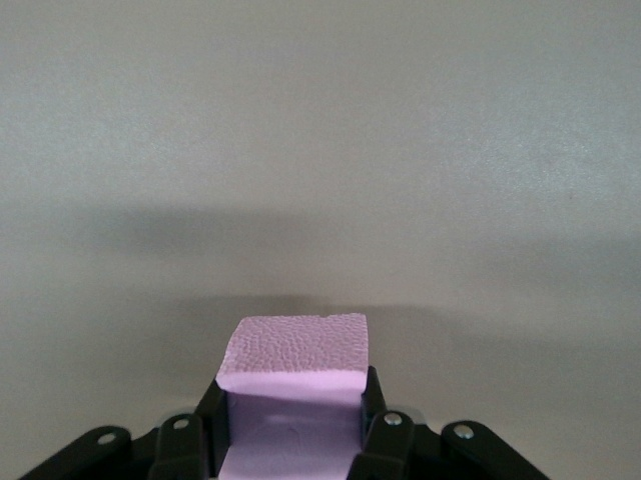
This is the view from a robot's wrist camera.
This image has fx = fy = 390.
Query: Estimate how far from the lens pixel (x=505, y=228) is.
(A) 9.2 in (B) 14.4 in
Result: (A) 9.2 in
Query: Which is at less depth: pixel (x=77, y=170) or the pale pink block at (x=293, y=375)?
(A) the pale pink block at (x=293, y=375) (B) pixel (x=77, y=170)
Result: (A) the pale pink block at (x=293, y=375)
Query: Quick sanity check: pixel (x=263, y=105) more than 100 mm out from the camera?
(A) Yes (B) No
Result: (A) Yes
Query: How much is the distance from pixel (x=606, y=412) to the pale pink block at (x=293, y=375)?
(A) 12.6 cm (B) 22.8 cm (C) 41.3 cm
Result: (B) 22.8 cm
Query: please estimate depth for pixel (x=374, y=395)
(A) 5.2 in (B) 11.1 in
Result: (A) 5.2 in
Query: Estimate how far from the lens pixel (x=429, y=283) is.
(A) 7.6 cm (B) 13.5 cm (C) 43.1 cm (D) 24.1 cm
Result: (D) 24.1 cm
